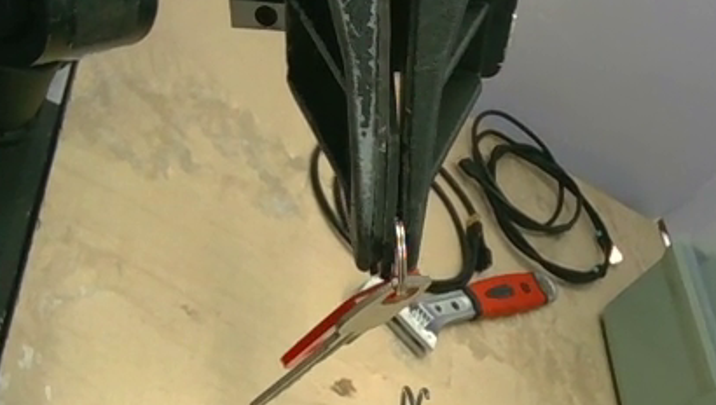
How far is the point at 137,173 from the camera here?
50.4cm

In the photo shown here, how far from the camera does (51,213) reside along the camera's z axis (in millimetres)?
448

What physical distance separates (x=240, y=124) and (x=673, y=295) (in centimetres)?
39.8

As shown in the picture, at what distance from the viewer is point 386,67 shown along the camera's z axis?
0.538 feet

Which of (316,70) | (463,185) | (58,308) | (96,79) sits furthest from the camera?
(463,185)

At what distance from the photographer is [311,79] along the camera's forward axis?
20.4cm

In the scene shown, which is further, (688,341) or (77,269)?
(688,341)

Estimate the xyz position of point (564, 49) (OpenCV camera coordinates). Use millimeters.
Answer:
(216, -158, 789)

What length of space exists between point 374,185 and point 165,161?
385 mm

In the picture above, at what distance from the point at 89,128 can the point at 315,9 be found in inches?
13.68

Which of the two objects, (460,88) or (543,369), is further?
(543,369)

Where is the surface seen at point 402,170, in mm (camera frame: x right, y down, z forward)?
(10, -7, 163)

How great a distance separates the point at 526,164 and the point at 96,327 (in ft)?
1.754

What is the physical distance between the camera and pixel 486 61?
214 mm

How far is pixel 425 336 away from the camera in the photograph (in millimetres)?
544

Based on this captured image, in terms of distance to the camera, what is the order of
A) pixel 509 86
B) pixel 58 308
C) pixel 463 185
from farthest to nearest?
pixel 509 86 > pixel 463 185 > pixel 58 308

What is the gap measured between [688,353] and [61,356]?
478mm

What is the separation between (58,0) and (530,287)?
454 mm

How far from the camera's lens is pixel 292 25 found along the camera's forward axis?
210 mm

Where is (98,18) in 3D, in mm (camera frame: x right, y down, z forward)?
(-118, -84, 373)

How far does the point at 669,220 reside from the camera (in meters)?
0.994

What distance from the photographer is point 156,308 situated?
0.448 metres

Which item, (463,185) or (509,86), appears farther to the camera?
(509,86)
